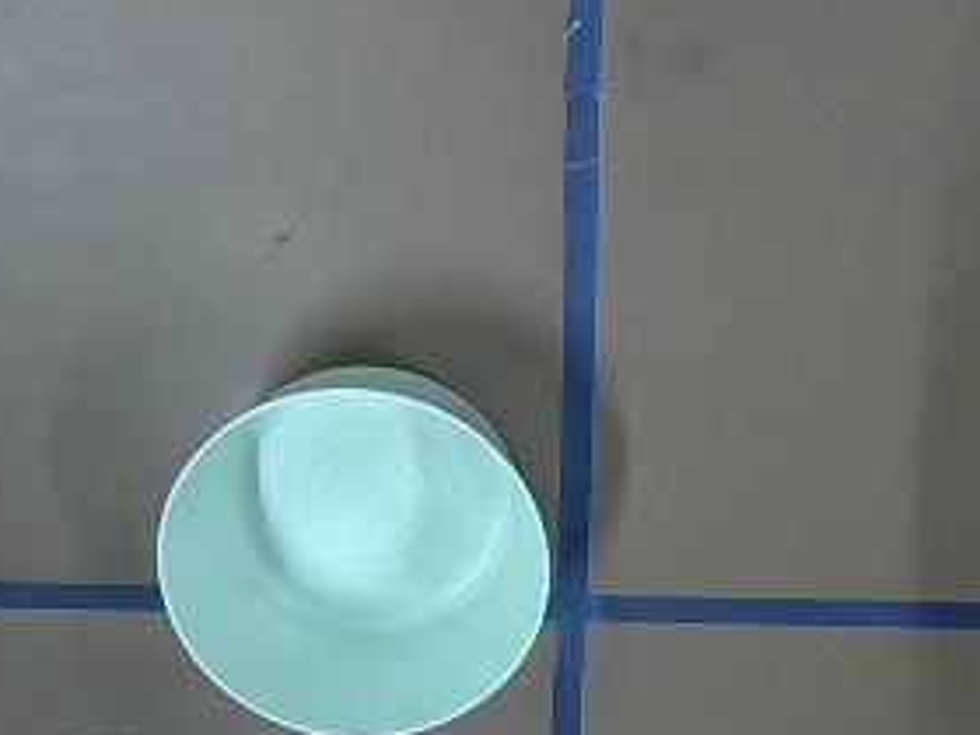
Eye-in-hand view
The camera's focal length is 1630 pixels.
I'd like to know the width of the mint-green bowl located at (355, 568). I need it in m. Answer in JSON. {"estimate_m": 0.113}
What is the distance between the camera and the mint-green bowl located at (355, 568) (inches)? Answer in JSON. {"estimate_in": 21.2}
